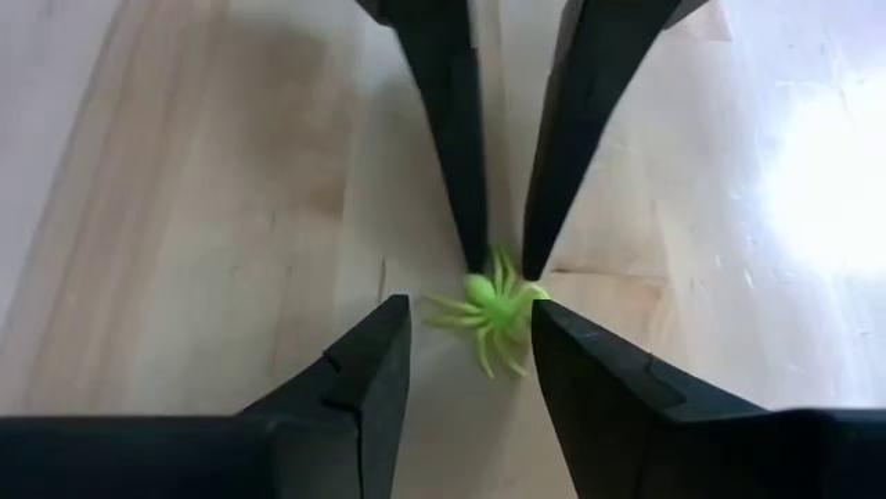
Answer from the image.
Input: Which side of the fingers is the green spider on, and how far over?
Output: Something like 0.2 centimetres right.
